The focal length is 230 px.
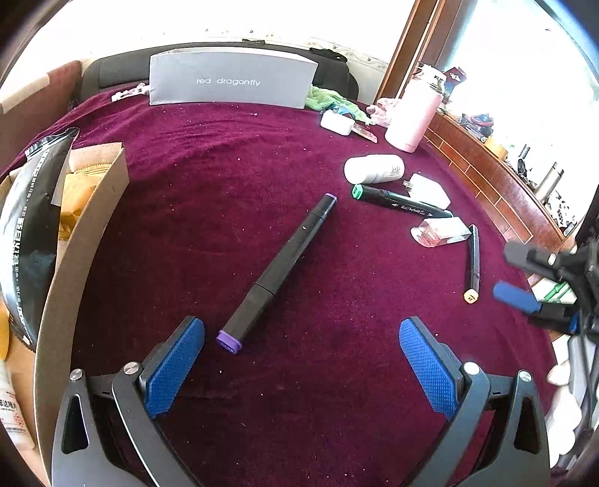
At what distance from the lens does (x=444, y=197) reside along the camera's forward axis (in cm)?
24.9

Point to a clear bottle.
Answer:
[442,232]

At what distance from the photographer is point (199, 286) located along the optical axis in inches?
4.91

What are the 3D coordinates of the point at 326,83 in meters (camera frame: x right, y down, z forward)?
(0.159, -1.055, 1.140)

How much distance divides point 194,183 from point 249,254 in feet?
0.291

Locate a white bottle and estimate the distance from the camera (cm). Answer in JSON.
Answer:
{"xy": [374, 168], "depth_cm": 22.5}

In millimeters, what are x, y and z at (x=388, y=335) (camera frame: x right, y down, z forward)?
(58, 54, 136)

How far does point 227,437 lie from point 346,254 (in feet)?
0.471

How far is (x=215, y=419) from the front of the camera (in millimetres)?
83

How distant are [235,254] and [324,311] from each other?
0.218 ft

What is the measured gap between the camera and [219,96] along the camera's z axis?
11.94 inches

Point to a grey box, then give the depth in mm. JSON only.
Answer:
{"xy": [232, 80], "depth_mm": 286}

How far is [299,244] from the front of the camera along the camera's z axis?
14.8cm

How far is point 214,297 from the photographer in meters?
0.124

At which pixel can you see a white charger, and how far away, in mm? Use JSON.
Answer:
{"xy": [430, 191], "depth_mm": 245}

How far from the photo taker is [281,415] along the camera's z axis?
93mm

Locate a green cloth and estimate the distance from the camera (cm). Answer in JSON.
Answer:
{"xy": [330, 97], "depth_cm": 41.1}

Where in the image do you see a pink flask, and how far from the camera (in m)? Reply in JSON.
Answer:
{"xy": [413, 112], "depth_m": 0.314}

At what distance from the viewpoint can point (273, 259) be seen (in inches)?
5.94

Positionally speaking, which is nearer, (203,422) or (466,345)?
(203,422)

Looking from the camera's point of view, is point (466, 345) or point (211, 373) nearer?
point (211, 373)

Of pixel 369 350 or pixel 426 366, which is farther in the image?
pixel 369 350

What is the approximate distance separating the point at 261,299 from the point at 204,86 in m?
0.367
